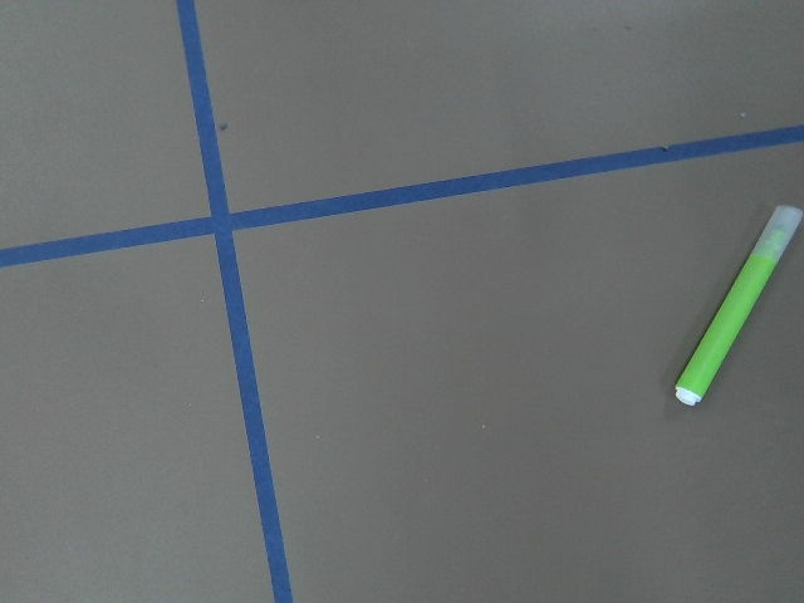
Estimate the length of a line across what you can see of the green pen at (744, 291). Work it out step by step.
True size ≈ 13.5 cm
Opposite edges: (683, 402), (790, 208)
Apparent size = √((790 - 683)² + (402 - 208)²) = 222 px
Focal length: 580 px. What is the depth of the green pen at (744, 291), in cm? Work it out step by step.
Depth = focal length × true size / apparent size = 580 × 13.5 / 222 = 35.3 cm
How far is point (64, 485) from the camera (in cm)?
33.0
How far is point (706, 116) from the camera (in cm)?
35.9
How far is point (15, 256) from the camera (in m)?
0.331
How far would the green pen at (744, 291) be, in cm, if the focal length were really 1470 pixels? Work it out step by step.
Depth = focal length × true size / apparent size = 1470 × 13.5 / 222 = 89.4 cm
